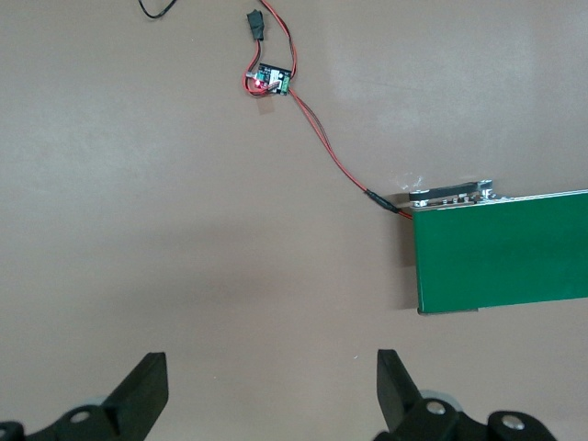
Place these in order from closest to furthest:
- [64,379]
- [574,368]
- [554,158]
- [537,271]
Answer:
[537,271]
[554,158]
[574,368]
[64,379]

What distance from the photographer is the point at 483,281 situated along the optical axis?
49.2 centimetres

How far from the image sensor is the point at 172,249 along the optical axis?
0.587 metres

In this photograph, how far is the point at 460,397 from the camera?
0.605 meters

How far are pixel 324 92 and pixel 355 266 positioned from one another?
0.273 m

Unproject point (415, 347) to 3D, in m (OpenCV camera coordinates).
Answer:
(0.199, 0.206, 0.592)

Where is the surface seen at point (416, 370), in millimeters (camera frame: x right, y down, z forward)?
(203, 248, 600)

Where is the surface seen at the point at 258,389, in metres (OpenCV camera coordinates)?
(-0.067, 0.290, 0.625)

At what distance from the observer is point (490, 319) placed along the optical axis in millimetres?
576

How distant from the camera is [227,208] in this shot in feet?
1.864

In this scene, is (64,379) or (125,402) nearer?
(125,402)

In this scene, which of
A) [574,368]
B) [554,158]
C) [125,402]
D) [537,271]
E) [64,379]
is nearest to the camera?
[125,402]

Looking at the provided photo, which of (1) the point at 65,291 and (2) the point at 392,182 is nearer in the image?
(2) the point at 392,182

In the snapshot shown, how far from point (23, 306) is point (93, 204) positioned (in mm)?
235

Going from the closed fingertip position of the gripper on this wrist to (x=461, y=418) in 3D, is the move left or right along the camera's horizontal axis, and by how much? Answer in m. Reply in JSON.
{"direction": "right", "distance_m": 0.059}

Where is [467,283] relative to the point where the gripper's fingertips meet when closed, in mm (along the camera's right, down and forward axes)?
(248, 20, 331)

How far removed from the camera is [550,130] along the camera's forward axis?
1.698 ft

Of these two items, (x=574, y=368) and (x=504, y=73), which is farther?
(x=574, y=368)

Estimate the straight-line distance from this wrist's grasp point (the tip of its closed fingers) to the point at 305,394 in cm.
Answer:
51.5

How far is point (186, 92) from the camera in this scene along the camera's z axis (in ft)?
1.768

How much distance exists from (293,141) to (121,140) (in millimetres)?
272

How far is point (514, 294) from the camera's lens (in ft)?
1.611

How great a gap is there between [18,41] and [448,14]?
25.18 inches

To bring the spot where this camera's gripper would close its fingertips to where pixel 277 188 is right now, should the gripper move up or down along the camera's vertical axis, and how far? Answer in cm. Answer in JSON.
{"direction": "up", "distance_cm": 11.8}

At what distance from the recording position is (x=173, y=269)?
59.3 centimetres

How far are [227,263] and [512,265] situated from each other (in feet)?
1.384

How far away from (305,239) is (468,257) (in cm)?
23.8
